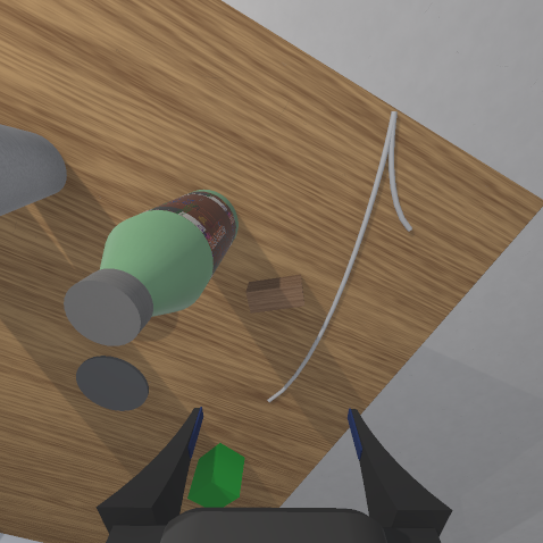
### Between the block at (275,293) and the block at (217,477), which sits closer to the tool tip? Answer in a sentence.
Between the block at (275,293) and the block at (217,477), the closer to the fingers is the block at (275,293).

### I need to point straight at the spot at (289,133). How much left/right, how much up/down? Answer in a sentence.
In its own frame, the gripper should go toward the spot at (289,133) by 1.0 cm right and 11.5 cm up.

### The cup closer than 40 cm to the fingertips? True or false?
True.

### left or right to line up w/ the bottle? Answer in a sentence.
To reach the bottle, the hand has to go left.

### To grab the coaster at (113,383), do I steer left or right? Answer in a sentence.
With the gripper as reference, the coaster sits to the left.

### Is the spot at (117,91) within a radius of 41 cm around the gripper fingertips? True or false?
True.

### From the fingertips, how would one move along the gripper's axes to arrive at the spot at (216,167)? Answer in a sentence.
Along the gripper's own axes, the spot at (216,167) is offset from the fingertips by 5.2 cm left, 9.0 cm up and 18.9 cm forward.

